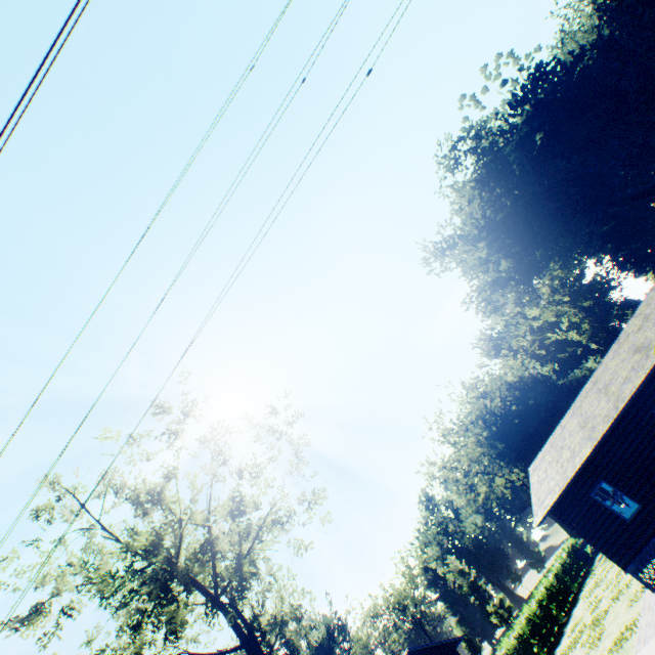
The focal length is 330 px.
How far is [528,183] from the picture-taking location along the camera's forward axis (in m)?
34.2

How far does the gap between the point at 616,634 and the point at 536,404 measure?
97.1 ft

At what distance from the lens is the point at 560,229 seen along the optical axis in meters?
36.2

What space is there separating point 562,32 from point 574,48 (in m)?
13.9

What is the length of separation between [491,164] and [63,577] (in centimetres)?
4994

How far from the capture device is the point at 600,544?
15.8 m

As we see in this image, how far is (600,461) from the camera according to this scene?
52.7 ft

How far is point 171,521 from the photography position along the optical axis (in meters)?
17.7

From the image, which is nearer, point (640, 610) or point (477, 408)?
point (640, 610)

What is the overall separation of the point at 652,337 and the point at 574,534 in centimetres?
7845

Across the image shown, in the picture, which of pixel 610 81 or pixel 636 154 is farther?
pixel 636 154

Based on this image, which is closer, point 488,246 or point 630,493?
point 630,493

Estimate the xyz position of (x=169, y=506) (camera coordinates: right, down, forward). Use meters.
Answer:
(-8.84, 9.99, 18.31)

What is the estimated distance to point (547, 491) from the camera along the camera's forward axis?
692 inches

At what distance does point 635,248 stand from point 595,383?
31927 mm

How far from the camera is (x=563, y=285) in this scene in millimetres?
46344

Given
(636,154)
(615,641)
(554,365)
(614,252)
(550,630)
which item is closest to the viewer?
(615,641)

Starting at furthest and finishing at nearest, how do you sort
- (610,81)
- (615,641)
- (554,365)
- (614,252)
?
1. (554,365)
2. (614,252)
3. (610,81)
4. (615,641)

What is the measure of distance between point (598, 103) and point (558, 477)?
3264 centimetres

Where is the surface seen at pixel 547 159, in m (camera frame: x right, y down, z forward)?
(22.31, -17.11, 33.28)

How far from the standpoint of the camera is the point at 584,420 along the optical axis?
1788 centimetres

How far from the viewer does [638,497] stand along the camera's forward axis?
49.3 ft

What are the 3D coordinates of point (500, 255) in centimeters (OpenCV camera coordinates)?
(1966, -818, 3712)
